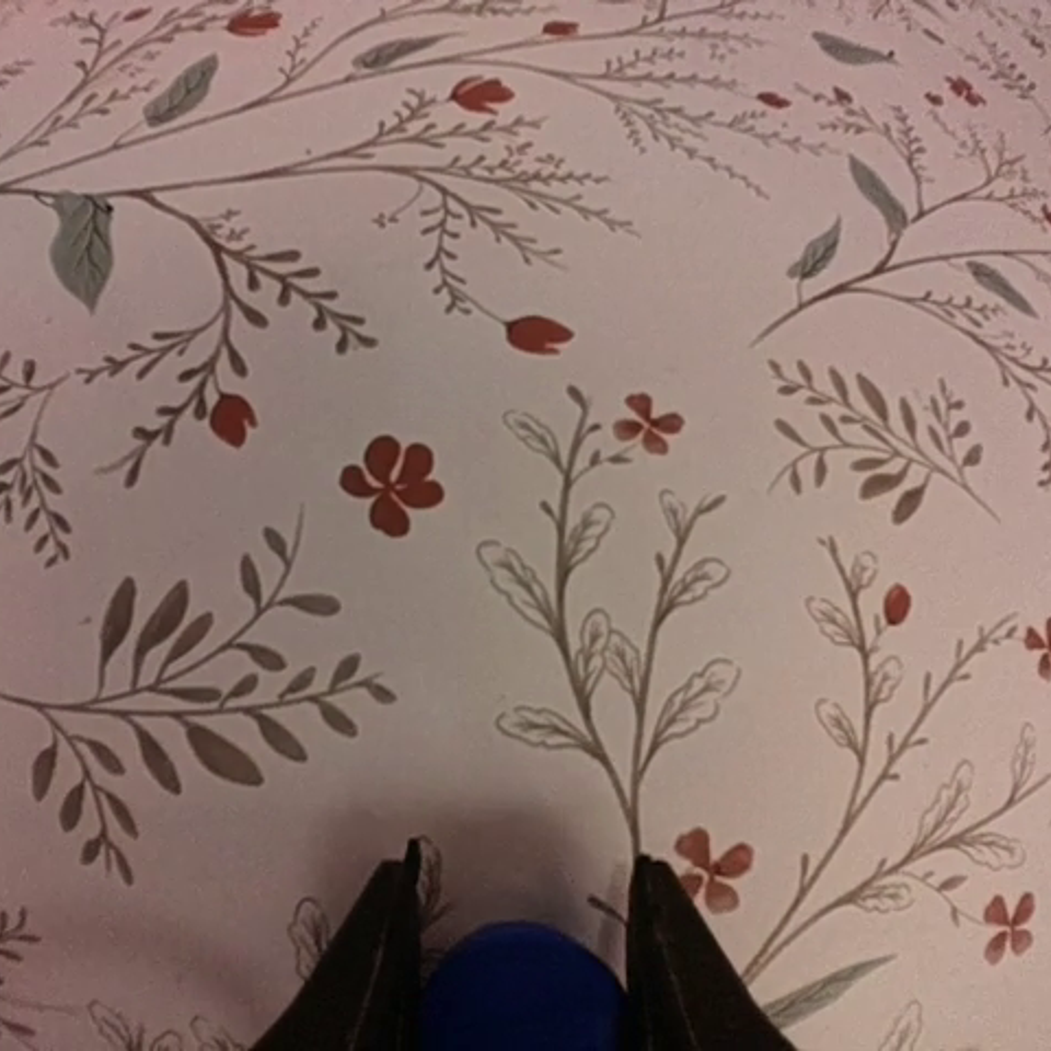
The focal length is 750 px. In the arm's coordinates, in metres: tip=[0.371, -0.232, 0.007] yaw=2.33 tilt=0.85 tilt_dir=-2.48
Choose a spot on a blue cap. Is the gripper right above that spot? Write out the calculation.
Blue cap: at (515, 986)
Going straight down, the gripper lands at: (518, 889)
Error right in the image ≈ -0.002 m
Error up in the image ≈ -0.012 m
Image right, in the arm's axes = (cos(yaw), sin(yaw)) = (cos(2.33), sin(2.33)) = (-0.688, 0.725)
Image up, in the arm's axes = (-sin(yaw), cos(yaw)) = (-0.725, -0.688)
Move = error right * image right + error up * image up = -0.002 * (-0.688, 0.725) + (-0.012) * (-0.725, -0.688) = (0.010, 0.007) m
Goal = tip + move = (0.371, -0.232) + (0.010, 0.007) = (0.381, -0.225) m
Distance to move = sqrt(0.010^2 + 0.007^2) = 0.012 m
Lined up (within 0.02 m)? 0.012 < 0.02, so yes
